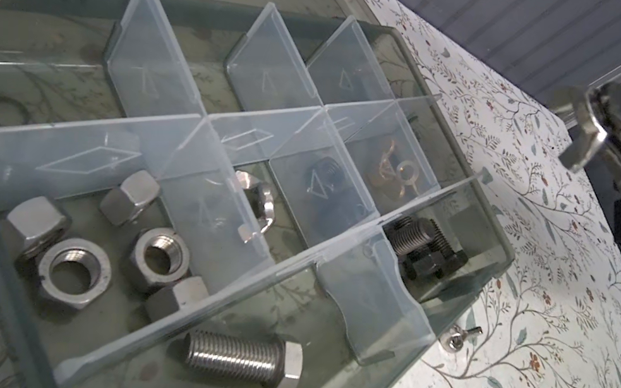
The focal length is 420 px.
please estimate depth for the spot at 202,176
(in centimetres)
17.6
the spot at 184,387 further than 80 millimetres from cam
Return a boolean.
true
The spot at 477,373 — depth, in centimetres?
30.5
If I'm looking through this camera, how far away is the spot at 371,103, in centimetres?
25.3
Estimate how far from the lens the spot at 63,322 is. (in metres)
0.161
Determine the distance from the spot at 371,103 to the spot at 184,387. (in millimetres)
171
